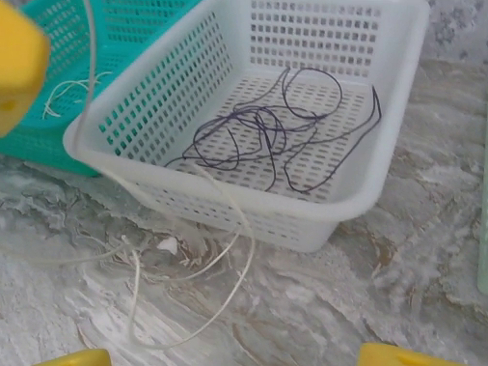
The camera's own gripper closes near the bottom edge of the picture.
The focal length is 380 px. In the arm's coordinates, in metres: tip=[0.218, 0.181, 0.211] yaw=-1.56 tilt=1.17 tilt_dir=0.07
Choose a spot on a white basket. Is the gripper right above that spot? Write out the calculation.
White basket: at (397, 96)
Spot straight below the gripper: below the image
Gap right in the image ≈ 0.127 m
Gap up in the image ≈ 0.240 m
Image right, in the arm's axes = (cos(yaw), sin(yaw)) = (cos(-1.56), sin(-1.56)) = (0.011, -1.000)
Image up, in the arm's axes = (-sin(yaw), cos(yaw)) = (1.000, 0.011)
Move = gap right × image right + gap up × image up = 0.127 × (0.011, -1.000) + 0.240 × (1.000, 0.011) = (0.241, -0.124) m
Goal = tip + move = (0.218, 0.181) + (0.241, -0.124) = (0.459, 0.057) m
Length of the move = √(0.241² + (-0.124)²) = 0.271 m
Lined up (within 0.02 m)? 0.271 ≥ 0.02, so no
